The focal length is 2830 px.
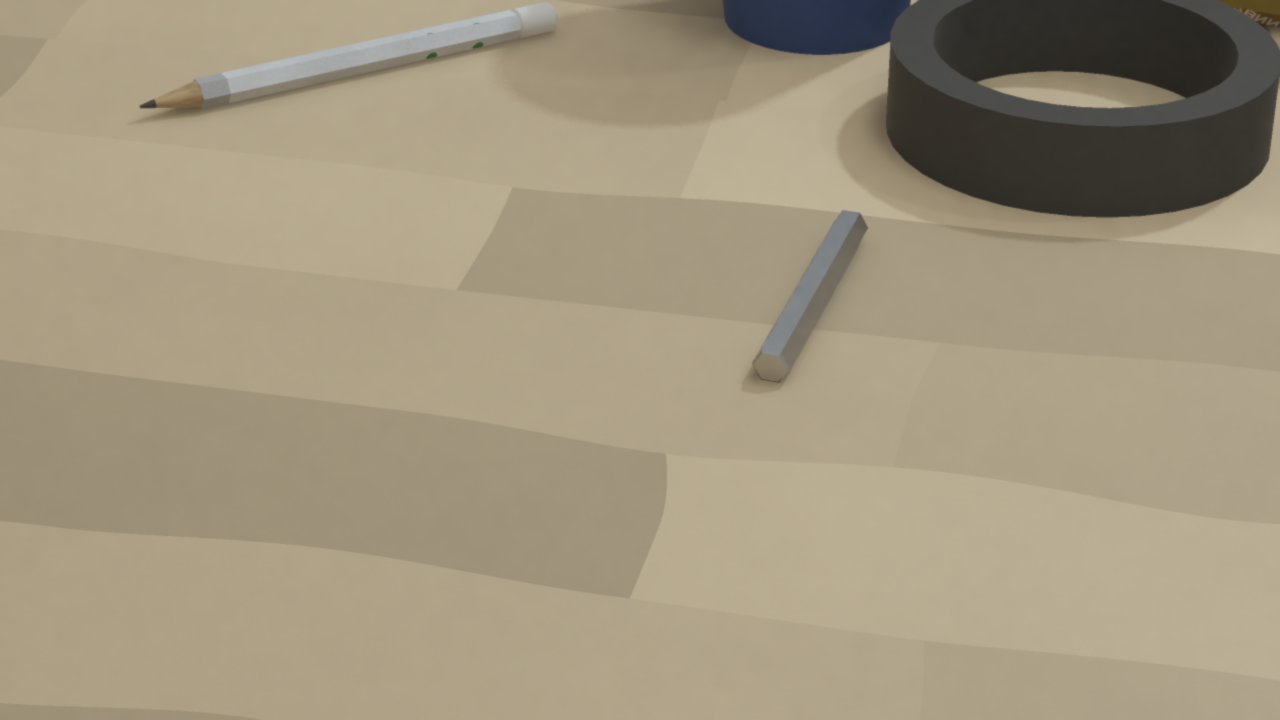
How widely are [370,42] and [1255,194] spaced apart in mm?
233

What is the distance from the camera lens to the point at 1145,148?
669mm

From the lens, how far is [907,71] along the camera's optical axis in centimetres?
69.4

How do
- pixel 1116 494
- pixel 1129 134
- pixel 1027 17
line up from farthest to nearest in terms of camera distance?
pixel 1027 17
pixel 1129 134
pixel 1116 494

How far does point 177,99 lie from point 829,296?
0.190m

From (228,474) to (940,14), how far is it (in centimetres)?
24.7

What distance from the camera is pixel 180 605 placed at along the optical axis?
533mm

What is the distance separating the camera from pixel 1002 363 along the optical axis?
61.6 cm

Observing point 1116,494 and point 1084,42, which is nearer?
point 1116,494

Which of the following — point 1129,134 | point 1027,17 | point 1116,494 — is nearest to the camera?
point 1116,494

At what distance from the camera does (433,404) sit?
1.964 feet

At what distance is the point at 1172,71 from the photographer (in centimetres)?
73.9

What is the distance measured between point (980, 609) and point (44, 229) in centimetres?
25.7

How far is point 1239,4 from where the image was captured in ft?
2.545

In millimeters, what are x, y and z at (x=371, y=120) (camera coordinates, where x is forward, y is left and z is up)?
(723, 69, 61)

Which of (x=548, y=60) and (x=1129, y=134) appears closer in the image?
(x=1129, y=134)

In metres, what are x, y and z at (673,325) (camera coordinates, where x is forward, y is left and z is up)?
(0.629, -0.007, 0.008)

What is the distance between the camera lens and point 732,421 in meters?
0.593

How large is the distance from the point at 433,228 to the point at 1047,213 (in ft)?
0.483

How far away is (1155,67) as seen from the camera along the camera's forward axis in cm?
74.3

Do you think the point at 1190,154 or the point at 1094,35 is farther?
the point at 1094,35

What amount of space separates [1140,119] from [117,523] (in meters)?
0.263

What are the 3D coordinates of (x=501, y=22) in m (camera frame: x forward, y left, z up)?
(0.762, 0.037, 0.091)
